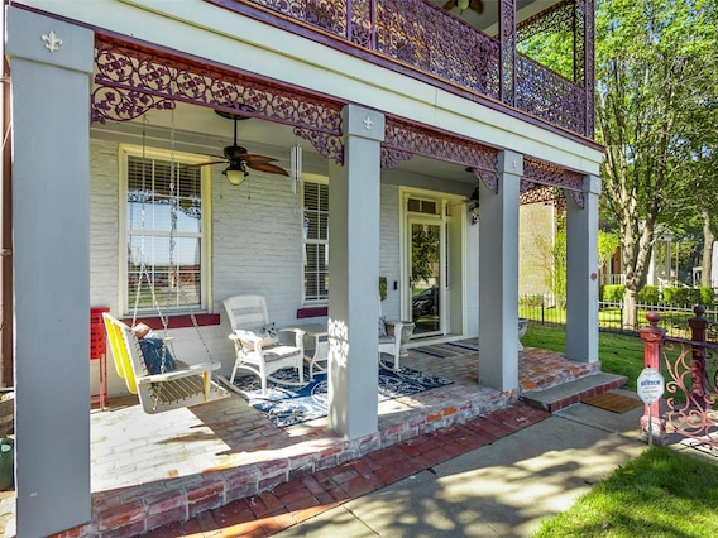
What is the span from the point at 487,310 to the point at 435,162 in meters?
2.69

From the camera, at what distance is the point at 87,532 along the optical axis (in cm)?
226

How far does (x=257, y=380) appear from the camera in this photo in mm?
5054

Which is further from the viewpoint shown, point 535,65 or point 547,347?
point 547,347

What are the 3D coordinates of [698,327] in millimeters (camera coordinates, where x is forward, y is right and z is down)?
(4229, 3503, 608)

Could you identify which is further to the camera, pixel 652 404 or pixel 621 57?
pixel 621 57

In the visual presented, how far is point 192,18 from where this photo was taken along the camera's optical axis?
8.59ft

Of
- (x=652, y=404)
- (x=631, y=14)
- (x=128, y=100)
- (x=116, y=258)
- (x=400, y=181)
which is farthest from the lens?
(x=631, y=14)

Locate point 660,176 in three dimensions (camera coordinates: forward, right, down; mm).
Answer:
(10297, 7586, -2337)

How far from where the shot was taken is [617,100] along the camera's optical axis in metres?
10.3

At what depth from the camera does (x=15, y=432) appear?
211 centimetres

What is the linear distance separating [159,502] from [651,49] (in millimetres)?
12537

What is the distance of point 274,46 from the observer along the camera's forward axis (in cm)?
296

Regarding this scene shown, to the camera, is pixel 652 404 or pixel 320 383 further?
pixel 320 383

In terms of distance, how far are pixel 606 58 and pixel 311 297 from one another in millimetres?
9246

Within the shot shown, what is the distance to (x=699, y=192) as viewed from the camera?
34.7ft

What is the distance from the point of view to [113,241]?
4530mm

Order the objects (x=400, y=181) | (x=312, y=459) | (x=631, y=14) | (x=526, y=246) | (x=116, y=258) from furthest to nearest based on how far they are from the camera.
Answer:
(x=526, y=246)
(x=631, y=14)
(x=400, y=181)
(x=116, y=258)
(x=312, y=459)

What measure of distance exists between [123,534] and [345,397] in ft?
5.63

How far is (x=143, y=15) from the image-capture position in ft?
8.13

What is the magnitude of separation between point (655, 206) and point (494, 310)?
855 centimetres

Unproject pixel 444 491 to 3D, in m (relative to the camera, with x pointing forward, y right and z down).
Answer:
(2.98, 0.62, 1.64)

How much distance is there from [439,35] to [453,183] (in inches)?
158
